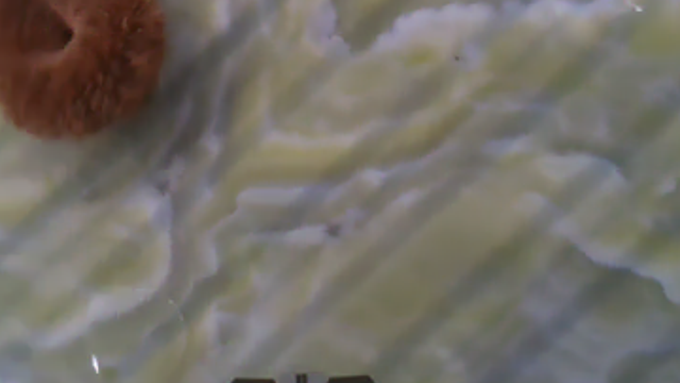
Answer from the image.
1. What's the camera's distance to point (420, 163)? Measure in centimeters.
Its depth is about 39.3 centimeters.
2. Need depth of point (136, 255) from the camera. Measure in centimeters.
It's roughly 39.8 centimeters from the lens.
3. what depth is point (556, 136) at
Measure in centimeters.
It's about 39.1 centimeters away.
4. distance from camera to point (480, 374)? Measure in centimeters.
It's roughly 40.1 centimeters from the lens.
